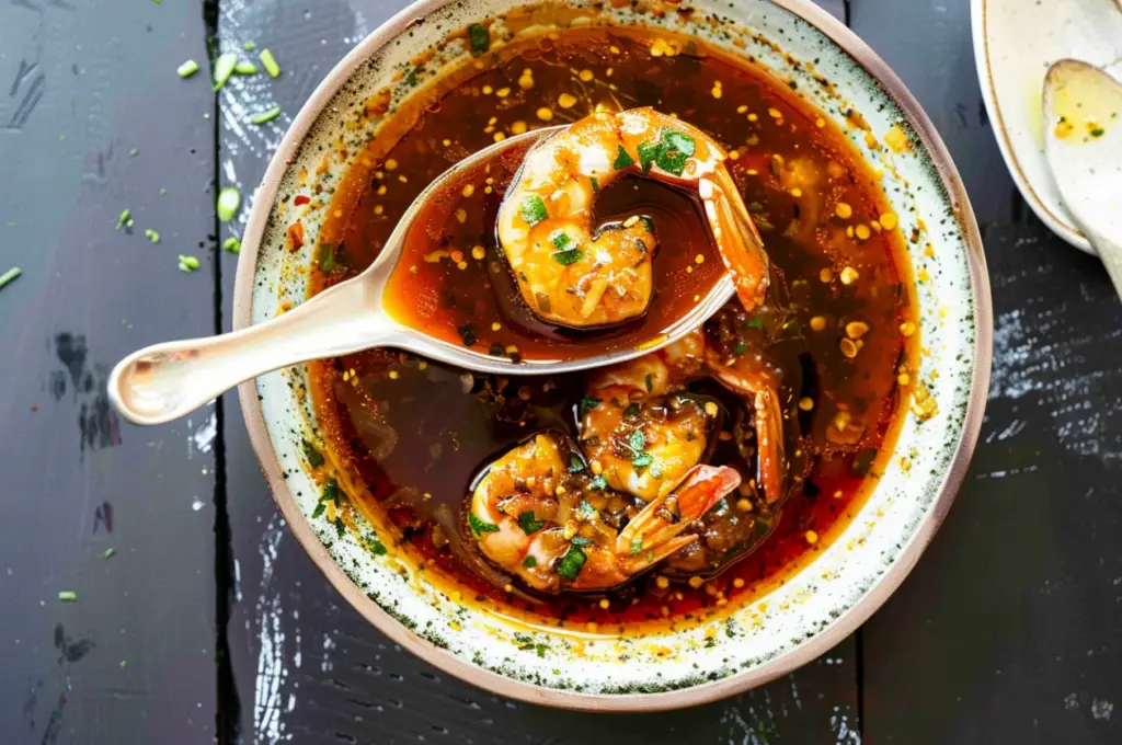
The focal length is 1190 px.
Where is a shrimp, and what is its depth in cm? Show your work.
Pixel: (627, 247)
Endpoints: (500, 242), (737, 191)
Span in the image = sqrt((737 - 500)^2 + (242 - 191)^2) = 242 px
True span ≈ 5.5 cm
Distance from the camera = focal length * true span / span in the image = 1190 * 5.5 / 242 = 27.0 cm
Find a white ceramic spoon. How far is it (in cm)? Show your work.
Pixel: (338, 333)
Endpoints: (109, 378), (729, 279)
Span in the image = sqrt((729 - 109)^2 + (378 - 279)^2) = 628 px
True span ≈ 13.0 cm
Distance from the camera = focal length * true span / span in the image = 1190 * 13.0 / 628 = 24.6 cm
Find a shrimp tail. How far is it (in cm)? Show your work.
Pixel: (736, 238)
Endpoints: (713, 172), (760, 306)
Span in the image = sqrt((760 - 713)^2 + (306 - 172)^2) = 142 px
True span ≈ 3.2 cm
Distance from the camera = focal length * true span / span in the image = 1190 * 3.2 / 142 = 26.8 cm
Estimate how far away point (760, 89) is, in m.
0.285
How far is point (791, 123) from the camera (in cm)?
28.6
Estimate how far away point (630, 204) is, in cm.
28.4
